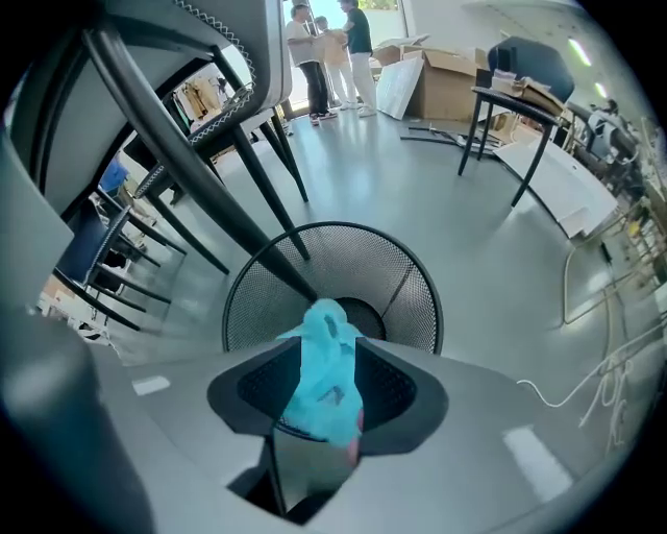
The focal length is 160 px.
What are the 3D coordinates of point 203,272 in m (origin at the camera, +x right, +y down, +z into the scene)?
(-0.577, 0.042, 0.599)

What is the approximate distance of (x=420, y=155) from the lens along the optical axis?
733mm

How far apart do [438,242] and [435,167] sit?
51.3cm

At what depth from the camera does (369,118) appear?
137.1 cm

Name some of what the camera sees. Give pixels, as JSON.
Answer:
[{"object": "cyan trash", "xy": [325, 365]}]

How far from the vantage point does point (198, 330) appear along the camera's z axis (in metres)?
0.460

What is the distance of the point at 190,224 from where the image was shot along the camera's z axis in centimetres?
88.7

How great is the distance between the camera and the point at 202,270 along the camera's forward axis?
0.608 meters

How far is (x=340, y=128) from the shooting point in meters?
1.270

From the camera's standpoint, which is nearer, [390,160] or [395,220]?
[395,220]

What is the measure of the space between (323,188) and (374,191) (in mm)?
245

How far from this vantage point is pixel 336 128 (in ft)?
4.249

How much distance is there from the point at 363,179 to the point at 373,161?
0.690 ft

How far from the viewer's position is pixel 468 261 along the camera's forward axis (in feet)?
1.271

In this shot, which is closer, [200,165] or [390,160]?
[200,165]

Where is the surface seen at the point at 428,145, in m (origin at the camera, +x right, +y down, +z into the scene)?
(0.638, -0.776, 0.798)

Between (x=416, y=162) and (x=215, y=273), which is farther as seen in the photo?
(x=416, y=162)

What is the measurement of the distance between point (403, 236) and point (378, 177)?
0.372 m
